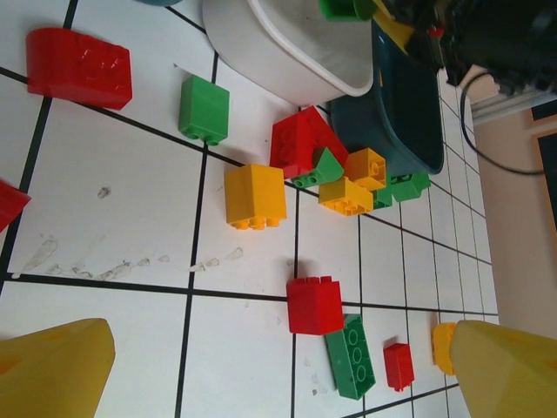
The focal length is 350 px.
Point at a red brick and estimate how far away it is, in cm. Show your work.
Position in the image: (315, 305)
Edges: (313, 277), (317, 334)
Span in the image = sqrt((317 - 313)^2 + (334 - 277)^2) = 57 px
Actual span ≈ 4.3 cm
Distance from the camera = focal length * actual span / span in the image = 350 * 4.3 / 57 = 26.4 cm
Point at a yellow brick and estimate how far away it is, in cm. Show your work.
Position in the image: (255, 196)
Edges: (224, 198), (285, 194)
Span in the image = sqrt((285 - 224)^2 + (198 - 194)^2) = 61 px
Actual span ≈ 4.5 cm
Distance from the camera = focal length * actual span / span in the image = 350 * 4.5 / 61 = 25.8 cm
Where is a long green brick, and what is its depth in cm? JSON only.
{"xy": [352, 357], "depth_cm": 29.4}
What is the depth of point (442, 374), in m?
0.457
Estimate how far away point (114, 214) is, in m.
0.198
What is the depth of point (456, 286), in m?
0.550
